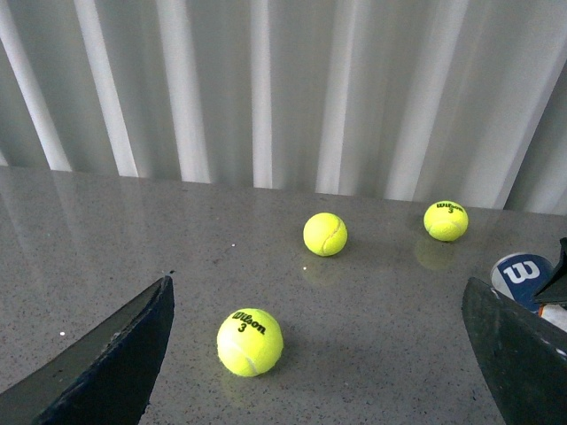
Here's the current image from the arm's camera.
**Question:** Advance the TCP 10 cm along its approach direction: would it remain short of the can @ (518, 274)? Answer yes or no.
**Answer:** yes

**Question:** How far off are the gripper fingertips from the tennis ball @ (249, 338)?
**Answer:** 26.8 cm

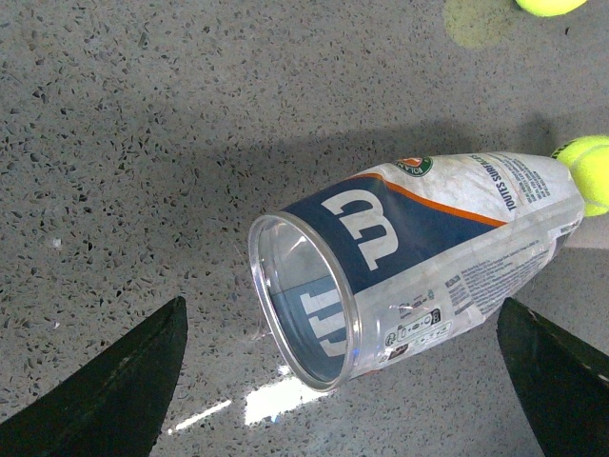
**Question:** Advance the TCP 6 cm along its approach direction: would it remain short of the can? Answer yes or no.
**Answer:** no

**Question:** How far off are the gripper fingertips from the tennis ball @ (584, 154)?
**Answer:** 29.7 cm

